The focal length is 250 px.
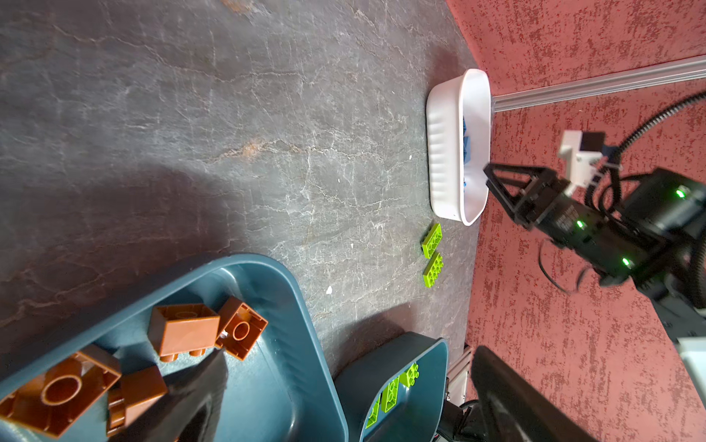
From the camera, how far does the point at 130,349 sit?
0.523 feet

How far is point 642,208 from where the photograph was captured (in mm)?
295

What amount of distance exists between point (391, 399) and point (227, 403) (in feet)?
0.94

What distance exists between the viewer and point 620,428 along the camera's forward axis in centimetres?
59.2

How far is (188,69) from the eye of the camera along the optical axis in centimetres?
17.1

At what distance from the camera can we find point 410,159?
412 millimetres

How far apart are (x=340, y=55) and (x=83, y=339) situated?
0.29 metres

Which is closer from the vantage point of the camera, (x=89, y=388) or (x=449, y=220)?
(x=89, y=388)

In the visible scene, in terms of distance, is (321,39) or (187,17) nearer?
(187,17)

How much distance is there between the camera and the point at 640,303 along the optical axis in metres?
0.59

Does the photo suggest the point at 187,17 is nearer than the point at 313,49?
Yes

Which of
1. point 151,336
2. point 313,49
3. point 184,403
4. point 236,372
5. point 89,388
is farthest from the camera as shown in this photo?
point 313,49

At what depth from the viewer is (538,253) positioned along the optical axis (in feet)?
2.36

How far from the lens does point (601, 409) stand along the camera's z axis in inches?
24.24

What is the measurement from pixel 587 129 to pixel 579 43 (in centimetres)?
22.5

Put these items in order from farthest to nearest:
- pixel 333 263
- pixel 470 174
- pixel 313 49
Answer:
pixel 470 174 > pixel 333 263 > pixel 313 49

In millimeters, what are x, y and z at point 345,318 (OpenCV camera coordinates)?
(-10, 117, 324)

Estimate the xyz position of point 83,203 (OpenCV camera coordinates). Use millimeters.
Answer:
(-154, -9, 140)

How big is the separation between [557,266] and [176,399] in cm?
87.1

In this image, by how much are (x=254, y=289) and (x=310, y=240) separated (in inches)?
3.08

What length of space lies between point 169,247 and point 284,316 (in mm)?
96

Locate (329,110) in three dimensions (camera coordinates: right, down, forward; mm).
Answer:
(-26, -112, 271)

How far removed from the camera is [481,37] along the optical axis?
565mm
